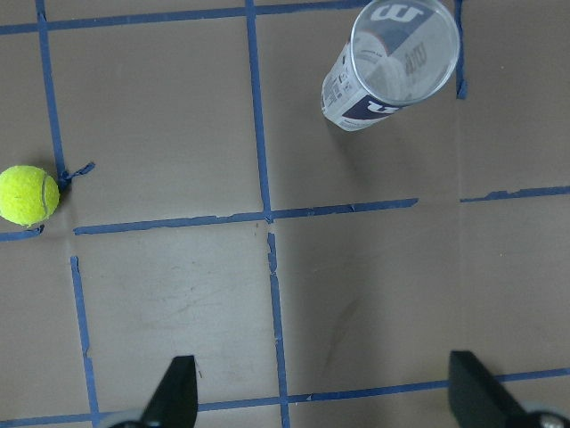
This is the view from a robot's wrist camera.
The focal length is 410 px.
What's the distance from my viewpoint to pixel x=435, y=336?
=> It's about 20.7 inches away.
What's the distance from my viewpoint to pixel x=77, y=281?
=> It's about 19.8 inches away.
What's the distance from my viewpoint to pixel x=283, y=354?
=> It's about 20.5 inches away.
